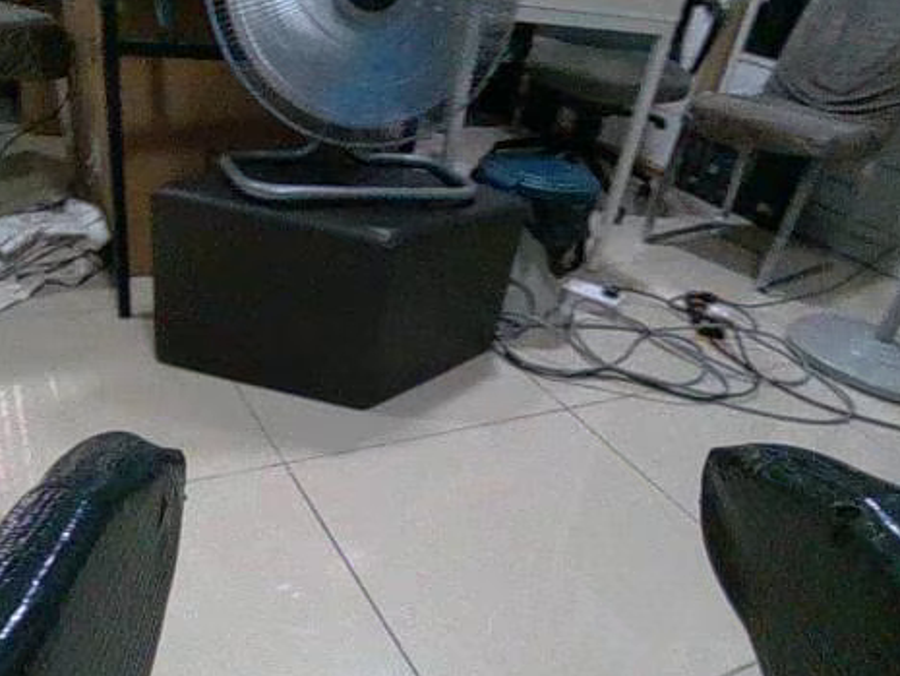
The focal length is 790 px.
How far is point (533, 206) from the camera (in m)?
1.380
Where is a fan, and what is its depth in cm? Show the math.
Pixel: (357, 20)
Edge pixels: (239, 76), (488, 76)
Size in the image = 488 - 239 = 249 px
Physical size ~ 35.9 cm
Depth = focal length * physical size / size in the image = 790 * 35.9 / 249 = 113.9 cm
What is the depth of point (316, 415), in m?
1.185
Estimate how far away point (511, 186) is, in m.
1.374
